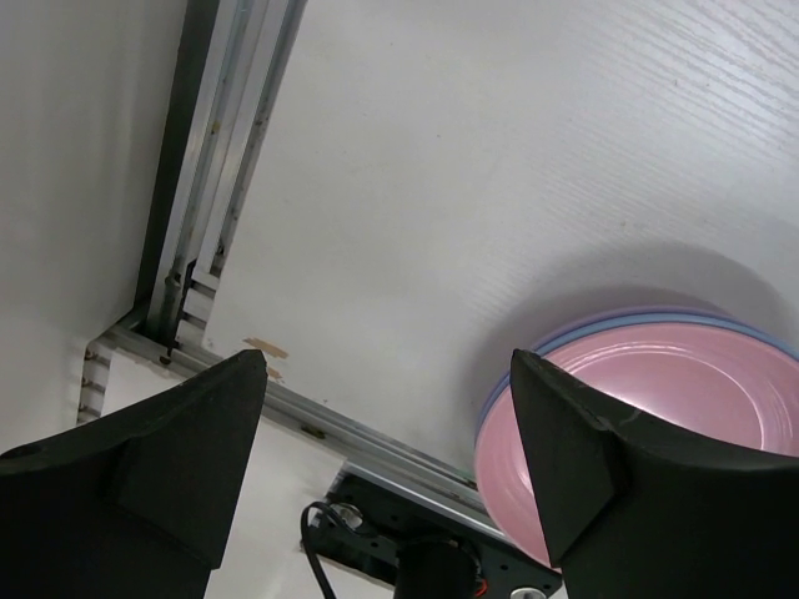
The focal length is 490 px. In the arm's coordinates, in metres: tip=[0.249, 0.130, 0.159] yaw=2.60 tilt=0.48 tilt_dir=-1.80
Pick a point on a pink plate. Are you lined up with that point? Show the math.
Pink plate: at (719, 383)
Going straight down, the gripper lands at: (433, 229)
Offset right in the picture ≈ 0.168 m
Offset up in the picture ≈ -0.080 m
Picture right, in the arm's axes = (cos(yaw), sin(yaw)) = (cos(2.60), sin(2.60)) = (-0.857, 0.516)
Picture up, in the arm's axes = (-sin(yaw), cos(yaw)) = (-0.516, -0.857)
Move = offset right × picture right + offset up × picture up = 0.168 × (-0.857, 0.516) + (-0.080) × (-0.516, -0.857) = (-0.103, 0.155) m
Target = tip + move = (0.249, 0.130) + (-0.103, 0.155) = (0.146, 0.285) m
Distance to move = √((-0.103)² + 0.155²) = 0.186 m
Lined up (within 0.02 m)? 0.186 ≥ 0.02, so no
